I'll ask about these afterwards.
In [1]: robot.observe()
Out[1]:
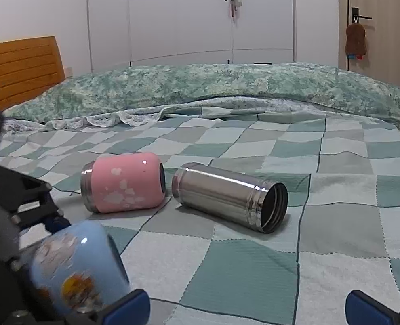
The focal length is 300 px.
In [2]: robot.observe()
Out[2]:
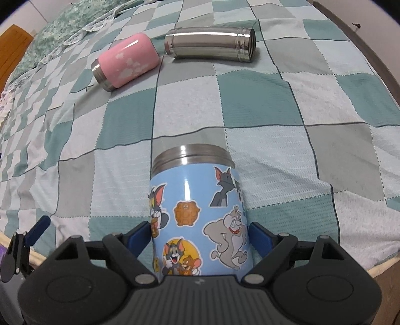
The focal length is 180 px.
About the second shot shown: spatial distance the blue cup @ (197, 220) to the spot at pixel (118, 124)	23.5 cm
